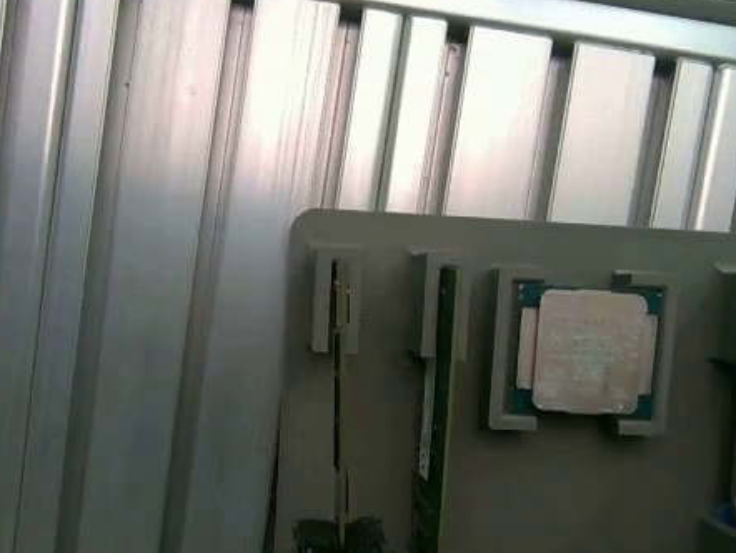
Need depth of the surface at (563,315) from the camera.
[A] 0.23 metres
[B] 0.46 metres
A

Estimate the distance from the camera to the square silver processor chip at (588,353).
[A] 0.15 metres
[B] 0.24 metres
B

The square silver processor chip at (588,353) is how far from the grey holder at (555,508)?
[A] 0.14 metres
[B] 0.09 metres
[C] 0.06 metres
C

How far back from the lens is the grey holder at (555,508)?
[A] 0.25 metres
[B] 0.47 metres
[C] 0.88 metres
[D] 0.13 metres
A

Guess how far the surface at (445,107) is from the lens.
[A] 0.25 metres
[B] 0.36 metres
A

